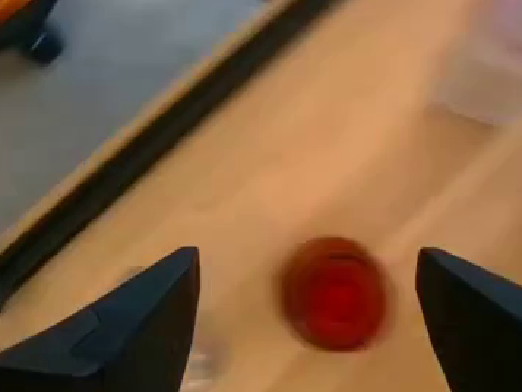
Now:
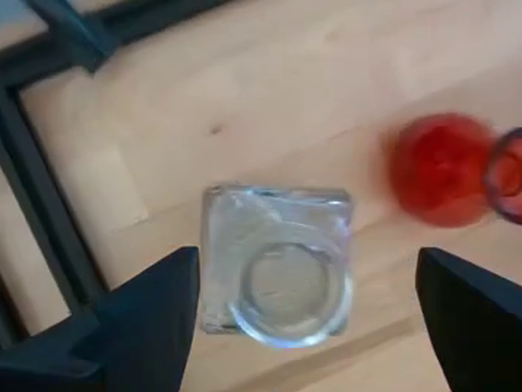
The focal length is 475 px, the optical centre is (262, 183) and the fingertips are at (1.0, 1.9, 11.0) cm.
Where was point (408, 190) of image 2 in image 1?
[305, 325]
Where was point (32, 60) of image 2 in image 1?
out of view
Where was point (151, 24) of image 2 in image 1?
[40, 253]
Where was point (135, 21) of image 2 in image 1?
[25, 257]
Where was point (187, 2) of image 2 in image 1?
[78, 214]
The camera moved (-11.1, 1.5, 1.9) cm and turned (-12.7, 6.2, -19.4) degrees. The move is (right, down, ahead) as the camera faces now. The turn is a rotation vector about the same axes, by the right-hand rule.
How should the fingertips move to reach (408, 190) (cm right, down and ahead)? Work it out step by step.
In image 1: (305, 325)
Lens distortion: small
Without the rotation = (305, 325) rotated by (12.7, -6.2, 19.4) degrees = (223, 215)
Disparity in x = 223 - 408 = -185 px
Pixels from centre = 223 - 262 = -39 px
Depth = (focal length * move right - pixels from centre * move ahead) / disparity = (475 * (-11.1) - (-39) * 1.9) / (-185) = (-5272.5 - (-74.1)) / (-185) = -5198.4 / (-185) = 28.1 cm
Right of the camera = (x - centre x) * depth / focal length = (408 - 262) * 28.1 / 475 = 8.6 cm
Down from the camera = (y - centre y) * depth / focal length = (190 - 183) * 28.1 / 475 = 0.4 cm
From the fingertips = (right, down, depth) - fingertips = (8.6, 0.4, 28.1) - (1.0, 1.9, 11.0) = (7.6, -1.5, 17.1) cm
Between the fingers? no
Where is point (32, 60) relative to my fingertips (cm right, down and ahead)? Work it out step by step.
In image 1: out of view, so can't triangulate
Estimated depth ≈ 26.7 cm
Right of the camera = (x - centre x) * depth / focal length = (32 - 262) * 26.7 / 475 = -12.9 cm
Down from the camera = (y - centre y) * depth / focal length = (60 - 183) * 26.7 / 475 = -6.9 cm
From the fingertips = (right, down, depth) - fingertips = (-12.9, -6.9, 26.7) - (1.0, 1.9, 11.0) = (-13.9, -8.8, 15.7) cm
Between the fingers? no
